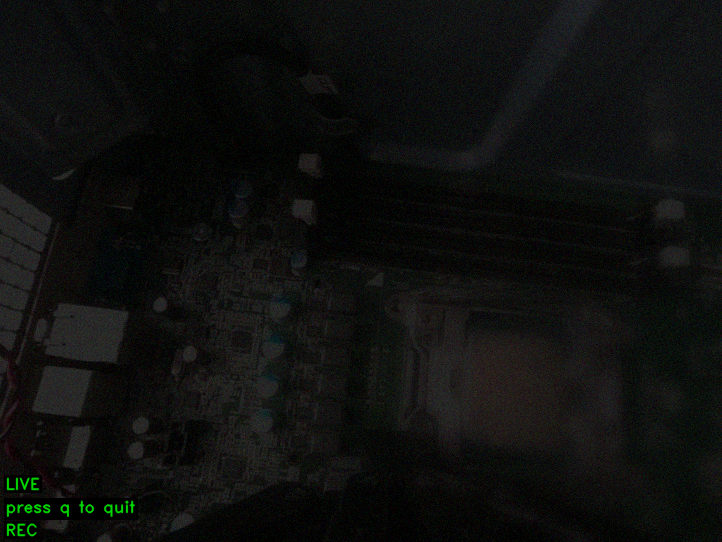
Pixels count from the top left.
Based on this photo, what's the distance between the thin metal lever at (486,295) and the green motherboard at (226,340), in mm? roughly 103 mm
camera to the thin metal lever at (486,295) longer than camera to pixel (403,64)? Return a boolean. true
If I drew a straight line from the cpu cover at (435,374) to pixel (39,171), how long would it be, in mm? About 145 mm, straight-line.
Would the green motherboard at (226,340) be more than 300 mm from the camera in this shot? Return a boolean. false
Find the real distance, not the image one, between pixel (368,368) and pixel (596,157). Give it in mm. 124 mm
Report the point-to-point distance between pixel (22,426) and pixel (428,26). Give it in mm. Estimated: 173 mm.
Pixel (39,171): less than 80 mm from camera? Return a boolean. false
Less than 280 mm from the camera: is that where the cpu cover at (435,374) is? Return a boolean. true
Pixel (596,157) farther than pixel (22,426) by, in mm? Roughly 43 mm farther from the camera.
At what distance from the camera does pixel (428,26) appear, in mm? 132 mm or so.
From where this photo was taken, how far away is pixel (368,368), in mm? Estimated at 171 mm.
